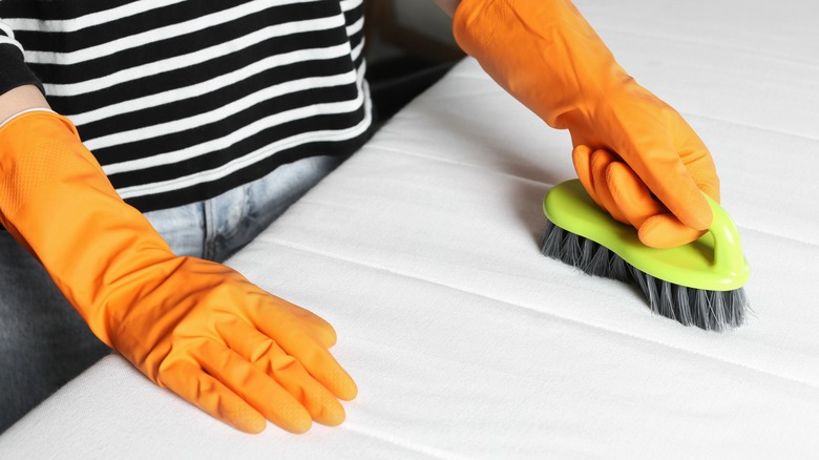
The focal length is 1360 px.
How wide is the scrub brush at pixel [654, 270], so I know how far to open the claw in centimetres? Answer: 7.4cm
real length of the brush bristles at pixel [650, 286] in centimetres? Answer: 14.1cm
How much jaw opening does the green brush handle require in centimetres? Answer: 6.3cm
depth of the brush bristles at pixel [650, 286]
Report lengths in centimetres. Answer: 89.2cm
